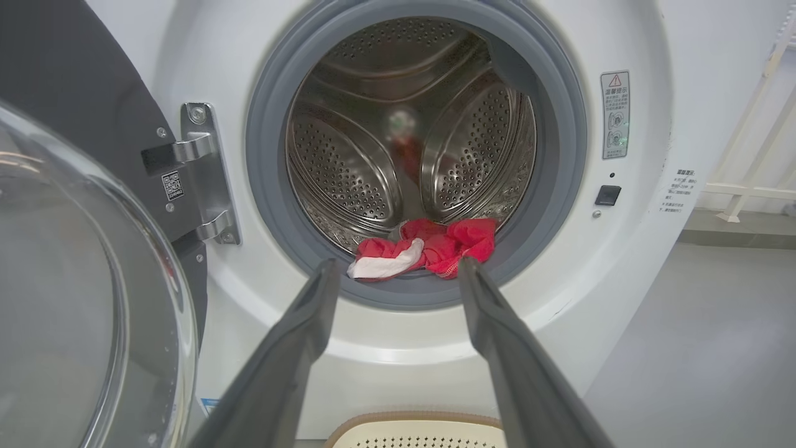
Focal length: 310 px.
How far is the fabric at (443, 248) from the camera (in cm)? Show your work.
Physical span ~ 17.8 cm
Edges: (357, 251), (493, 247)
Span in the image = sqrt((493 - 357)**2 + (251 - 247)**2) = 136 px
Depth = focal length * physical span / span in the image = 310 * 17.8 / 136 = 40.6 cm
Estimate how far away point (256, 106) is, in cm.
26.7
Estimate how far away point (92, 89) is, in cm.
17.1
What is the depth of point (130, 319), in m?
0.20
